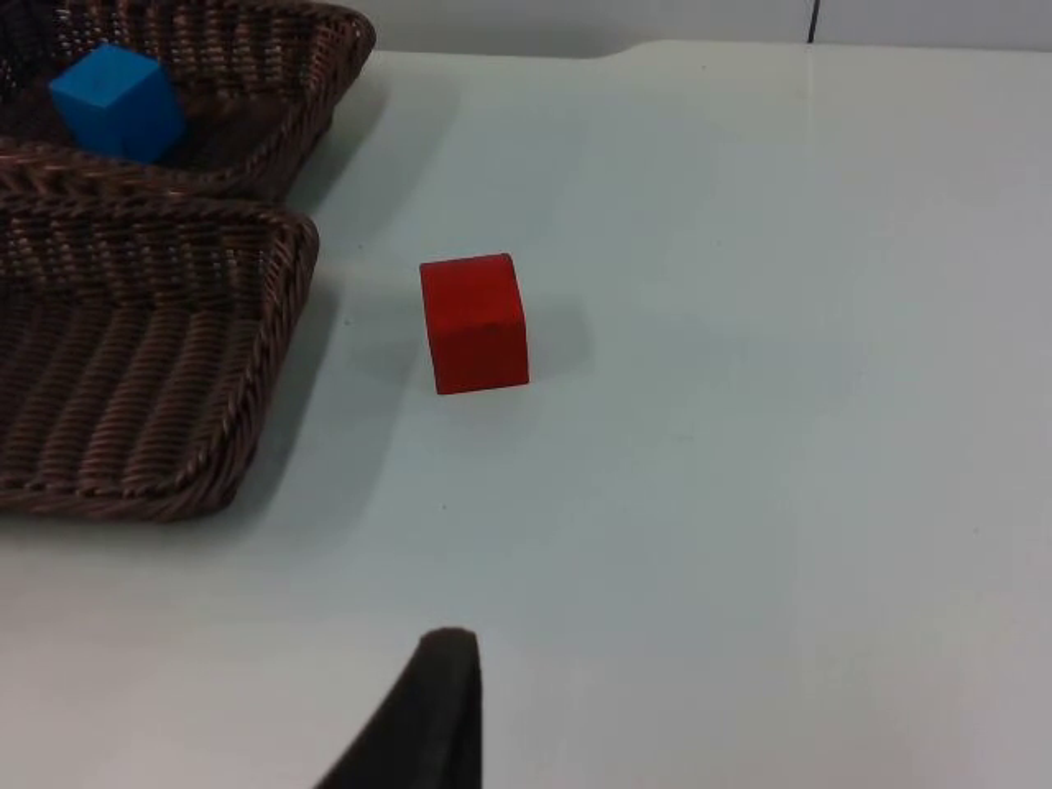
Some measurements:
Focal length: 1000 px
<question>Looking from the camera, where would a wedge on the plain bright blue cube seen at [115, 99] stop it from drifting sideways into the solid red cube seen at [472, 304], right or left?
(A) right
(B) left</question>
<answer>A</answer>
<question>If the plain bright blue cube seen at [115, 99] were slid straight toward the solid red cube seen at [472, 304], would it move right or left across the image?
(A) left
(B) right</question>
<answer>B</answer>
